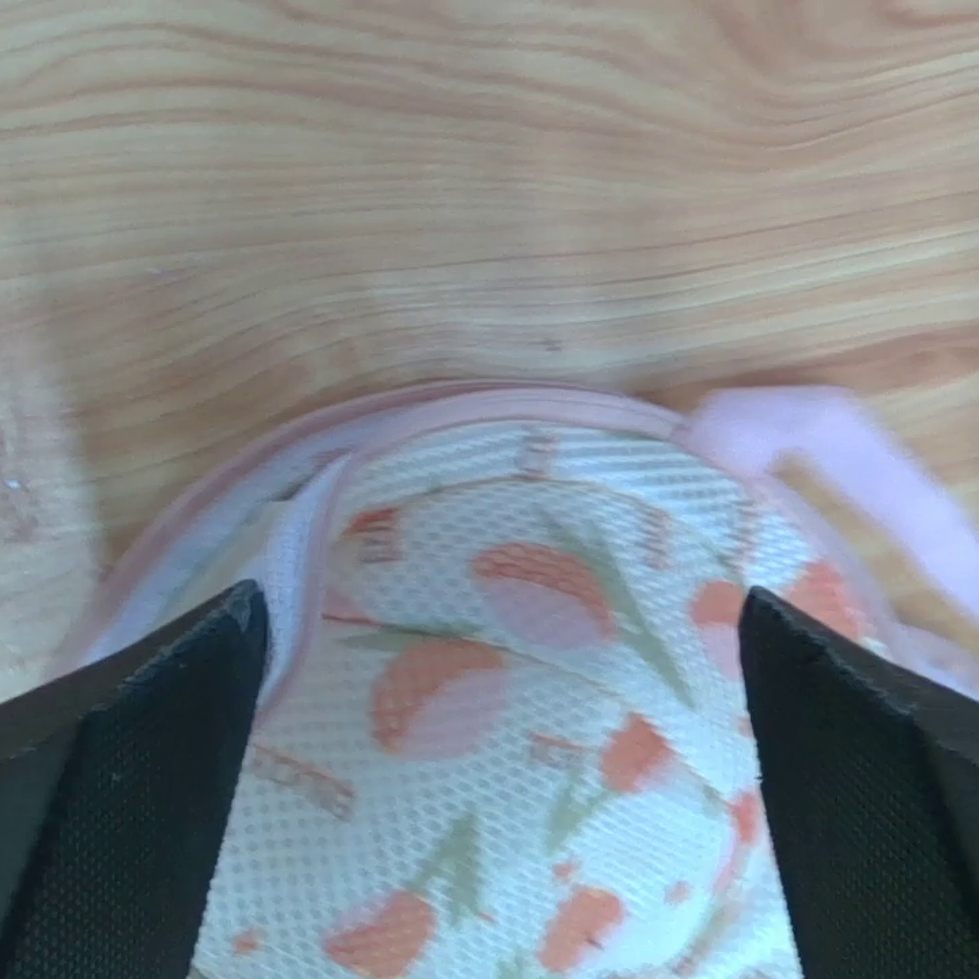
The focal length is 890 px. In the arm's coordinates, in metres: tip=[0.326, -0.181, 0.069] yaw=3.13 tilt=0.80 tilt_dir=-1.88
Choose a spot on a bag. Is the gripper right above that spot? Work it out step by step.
Bag: at (507, 541)
Where the gripper would land: (464, 580)
Offset right in the picture ≈ 0.009 m
Offset up in the picture ≈ 0.007 m
Picture right, in the arm's axes = (cos(yaw), sin(yaw)) = (cos(3.13), sin(3.13)) = (-1.000, 0.012)
Picture up, in the arm's axes = (-sin(yaw), cos(yaw)) = (-0.012, -1.000)
Move = offset right × picture right + offset up × picture up = 0.009 × (-1.000, 0.012) + 0.007 × (-0.012, -1.000) = (-0.009, -0.007) m
New position = tip + move = (0.326, -0.181) + (-0.009, -0.007) = (0.317, -0.188) m
Distance to move = √((-0.009)² + (-0.007)²) = 0.011 m
Lined up (within 0.02 m)? 0.011 < 0.02, so yes
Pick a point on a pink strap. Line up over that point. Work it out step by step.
Pink strap: at (760, 426)
Where the gripper would land: (464, 580)
Offset right in the picture ≈ 0.087 m
Offset up in the picture ≈ 0.028 m
Picture right, in the arm's axes = (cos(yaw), sin(yaw)) = (cos(3.13), sin(3.13)) = (-1.000, 0.012)
Picture up, in the arm's axes = (-sin(yaw), cos(yaw)) = (-0.012, -1.000)
Move = offset right × picture right + offset up × picture up = 0.087 × (-1.000, 0.012) + 0.028 × (-0.012, -1.000) = (-0.087, -0.027) m
New position = tip + move = (0.326, -0.181) + (-0.087, -0.027) = (0.239, -0.208) m
Distance to move = √((-0.087)² + (-0.027)²) = 0.091 m
Lined up before moving (within 0.02 m)? 0.091 ≥ 0.02, so no
